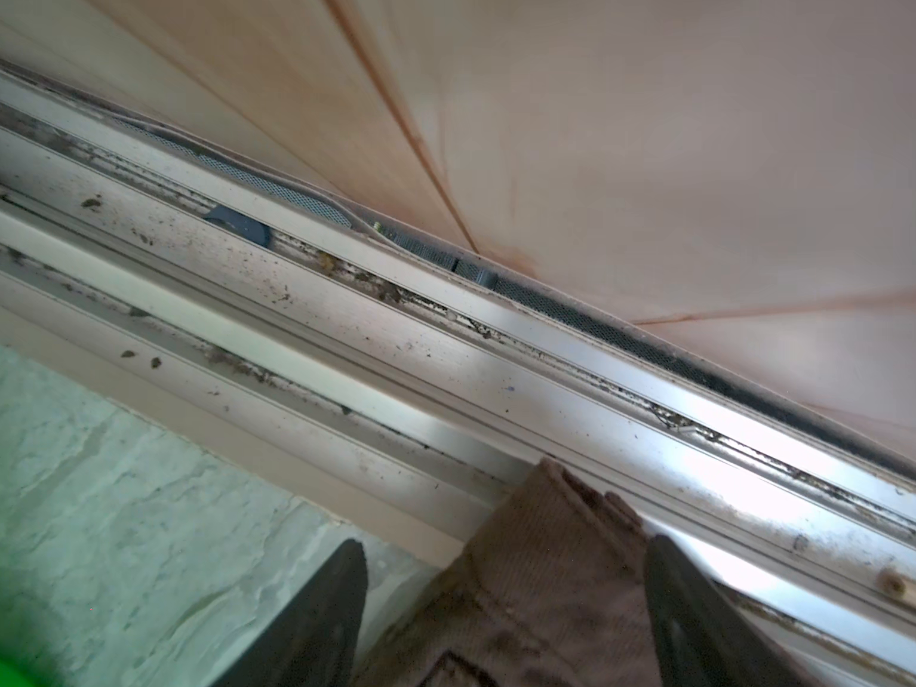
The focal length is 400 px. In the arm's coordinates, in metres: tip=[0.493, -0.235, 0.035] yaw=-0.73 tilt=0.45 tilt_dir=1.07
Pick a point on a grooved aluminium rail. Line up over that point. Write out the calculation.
Grooved aluminium rail: at (391, 325)
Where the gripper would land: (510, 487)
Offset right in the image ≈ -0.050 m
Offset up in the image ≈ 0.050 m
Image right, in the arm's axes = (cos(yaw), sin(yaw)) = (cos(-0.73), sin(-0.73)) = (0.745, -0.667)
Image up, in the arm's axes = (-sin(yaw), cos(yaw)) = (0.667, 0.745)
Move = offset right · image right + offset up · image up = -0.050 · (0.745, -0.667) + 0.050 · (0.667, 0.745) = (-0.004, 0.071) m
New position = tip + move = (0.493, -0.235) + (-0.004, 0.071) = (0.489, -0.164) m
Distance to move = √((-0.004)² + 0.071²) = 0.071 m
Lined up to begin with (within 0.02 m)? 0.071 ≥ 0.02, so no
